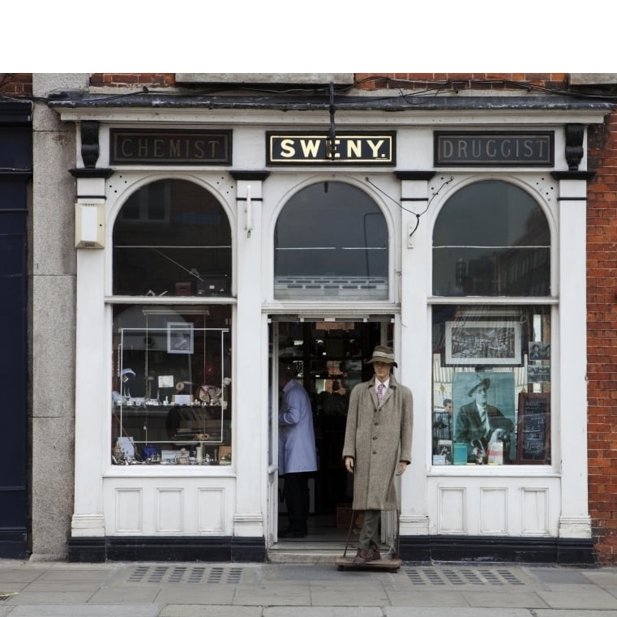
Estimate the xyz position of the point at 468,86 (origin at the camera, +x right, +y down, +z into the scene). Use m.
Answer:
(1.63, -2.26, 9.99)

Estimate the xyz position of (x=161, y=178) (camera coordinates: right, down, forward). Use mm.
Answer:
(-1506, -1330, 10098)

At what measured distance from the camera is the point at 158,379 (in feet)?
33.2

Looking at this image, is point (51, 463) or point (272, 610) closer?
point (272, 610)

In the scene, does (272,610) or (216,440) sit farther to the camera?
(216,440)

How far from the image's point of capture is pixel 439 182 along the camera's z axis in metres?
10.0

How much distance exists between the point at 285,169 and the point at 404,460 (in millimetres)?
3168

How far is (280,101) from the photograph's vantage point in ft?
32.3

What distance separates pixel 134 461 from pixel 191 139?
335 centimetres

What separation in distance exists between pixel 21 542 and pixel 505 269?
5.70 m

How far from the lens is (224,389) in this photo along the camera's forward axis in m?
10.1

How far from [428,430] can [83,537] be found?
3.64m

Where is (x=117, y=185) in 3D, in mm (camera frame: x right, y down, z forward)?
(-1953, -1257, 10050)

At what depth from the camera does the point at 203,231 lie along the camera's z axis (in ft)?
33.1

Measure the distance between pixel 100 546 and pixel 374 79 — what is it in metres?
5.46

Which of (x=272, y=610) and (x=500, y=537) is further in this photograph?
(x=500, y=537)

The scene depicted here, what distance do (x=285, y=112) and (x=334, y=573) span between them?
4.60 m

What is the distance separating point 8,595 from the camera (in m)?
8.40

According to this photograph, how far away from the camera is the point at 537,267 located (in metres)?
10.1

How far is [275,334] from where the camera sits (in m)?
10.4

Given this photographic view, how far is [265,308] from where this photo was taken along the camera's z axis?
391 inches
